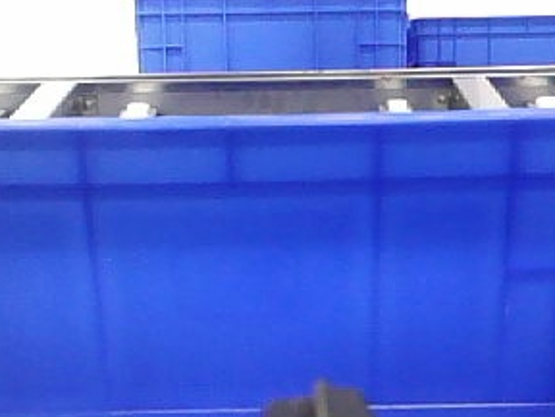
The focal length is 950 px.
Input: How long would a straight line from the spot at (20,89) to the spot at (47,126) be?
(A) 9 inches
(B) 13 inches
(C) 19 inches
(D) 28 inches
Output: D
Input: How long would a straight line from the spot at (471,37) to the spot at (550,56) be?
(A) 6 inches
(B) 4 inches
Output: A
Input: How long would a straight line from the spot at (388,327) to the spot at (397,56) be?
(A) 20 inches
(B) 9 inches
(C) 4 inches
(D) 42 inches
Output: D
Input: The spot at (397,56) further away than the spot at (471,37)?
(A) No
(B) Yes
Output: A
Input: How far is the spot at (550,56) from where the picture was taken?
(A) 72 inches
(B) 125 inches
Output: A
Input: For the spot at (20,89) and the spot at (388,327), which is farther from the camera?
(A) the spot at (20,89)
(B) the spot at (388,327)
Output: A
